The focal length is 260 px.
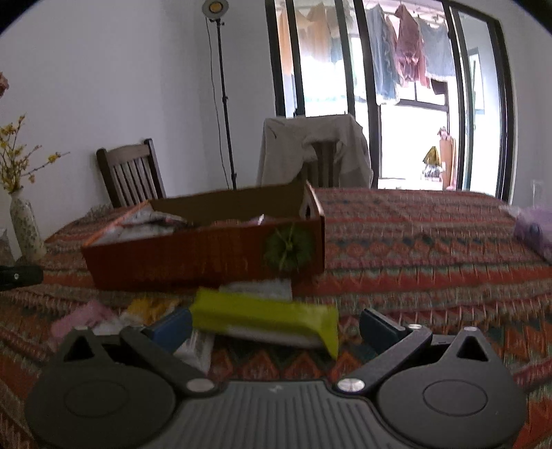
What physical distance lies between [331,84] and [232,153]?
3.242 feet

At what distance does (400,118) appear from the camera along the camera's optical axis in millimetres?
2931

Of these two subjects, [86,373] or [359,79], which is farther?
[359,79]

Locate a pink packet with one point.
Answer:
(83, 318)

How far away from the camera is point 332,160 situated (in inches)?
44.85

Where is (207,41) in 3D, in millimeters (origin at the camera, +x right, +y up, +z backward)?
(-536, 1613, -1445)

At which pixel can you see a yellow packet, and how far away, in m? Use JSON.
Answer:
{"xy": [152, 307], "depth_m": 0.251}

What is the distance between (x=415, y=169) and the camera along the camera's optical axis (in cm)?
325.3

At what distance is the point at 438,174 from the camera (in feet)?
10.432

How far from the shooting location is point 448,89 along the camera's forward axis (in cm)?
247.8

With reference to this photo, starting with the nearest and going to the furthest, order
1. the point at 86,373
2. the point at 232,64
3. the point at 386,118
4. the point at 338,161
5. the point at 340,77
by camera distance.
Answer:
the point at 86,373, the point at 338,161, the point at 232,64, the point at 340,77, the point at 386,118

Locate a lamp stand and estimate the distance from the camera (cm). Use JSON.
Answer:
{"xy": [224, 95], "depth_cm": 149.8}

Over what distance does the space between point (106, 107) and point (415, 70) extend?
326.2 centimetres

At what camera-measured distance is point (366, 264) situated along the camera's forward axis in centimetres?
32.5

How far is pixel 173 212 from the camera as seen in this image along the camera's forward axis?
49.3 cm

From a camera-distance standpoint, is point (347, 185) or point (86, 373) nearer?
point (86, 373)

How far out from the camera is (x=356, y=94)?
1718 mm

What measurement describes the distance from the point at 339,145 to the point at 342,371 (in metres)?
1.093

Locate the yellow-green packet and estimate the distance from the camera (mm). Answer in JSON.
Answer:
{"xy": [266, 319], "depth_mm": 207}

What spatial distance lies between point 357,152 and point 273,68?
1.178m

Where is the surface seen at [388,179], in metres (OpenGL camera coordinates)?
(1.580, 0.990, -3.291)
